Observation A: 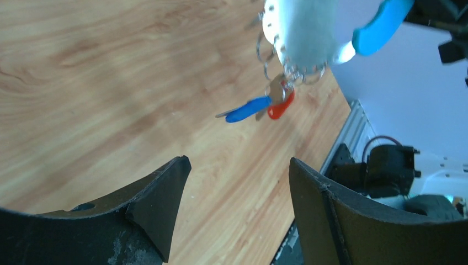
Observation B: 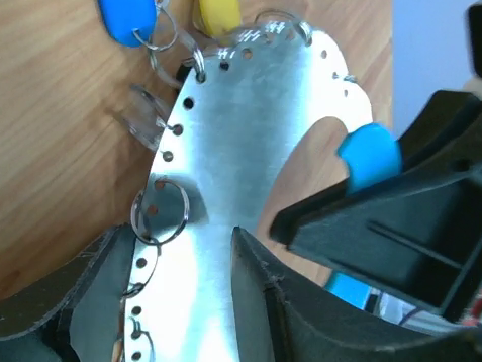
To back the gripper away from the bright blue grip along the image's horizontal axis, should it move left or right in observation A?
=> Left.
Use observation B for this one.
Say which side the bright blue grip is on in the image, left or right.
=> Left.
